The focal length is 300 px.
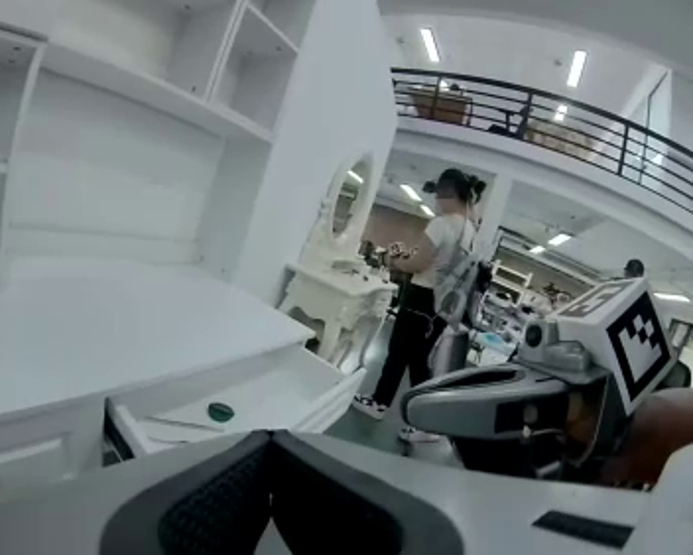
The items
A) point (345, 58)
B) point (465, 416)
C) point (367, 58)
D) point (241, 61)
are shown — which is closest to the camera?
point (465, 416)

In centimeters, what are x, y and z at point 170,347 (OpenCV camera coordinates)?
(-32.2, 13.3, 47.9)

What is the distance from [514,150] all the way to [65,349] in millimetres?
4631

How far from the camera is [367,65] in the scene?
5.507ft

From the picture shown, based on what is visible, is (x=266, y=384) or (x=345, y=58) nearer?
(x=266, y=384)

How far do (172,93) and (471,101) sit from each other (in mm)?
4702

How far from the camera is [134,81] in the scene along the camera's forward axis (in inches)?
19.81

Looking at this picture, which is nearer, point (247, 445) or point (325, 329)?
point (247, 445)

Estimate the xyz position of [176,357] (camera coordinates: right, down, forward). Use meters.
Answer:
(-0.298, 0.145, 0.461)

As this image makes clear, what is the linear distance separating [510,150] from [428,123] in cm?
115.0

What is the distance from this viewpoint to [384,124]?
220.1cm

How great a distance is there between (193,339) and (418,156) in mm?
4465

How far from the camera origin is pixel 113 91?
1.913 feet

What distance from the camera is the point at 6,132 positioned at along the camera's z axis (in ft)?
1.216

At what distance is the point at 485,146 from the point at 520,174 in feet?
1.871

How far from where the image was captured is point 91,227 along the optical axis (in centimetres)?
66.5

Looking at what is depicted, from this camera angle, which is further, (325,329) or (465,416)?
(325,329)

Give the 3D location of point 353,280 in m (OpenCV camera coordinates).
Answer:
(0.045, 0.019, 1.915)

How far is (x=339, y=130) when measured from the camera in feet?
5.490

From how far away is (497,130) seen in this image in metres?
4.105

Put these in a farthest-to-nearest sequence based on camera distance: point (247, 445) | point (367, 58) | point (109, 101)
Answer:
point (367, 58) → point (109, 101) → point (247, 445)

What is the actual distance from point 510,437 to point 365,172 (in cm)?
219.8

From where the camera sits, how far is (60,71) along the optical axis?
0.427 meters
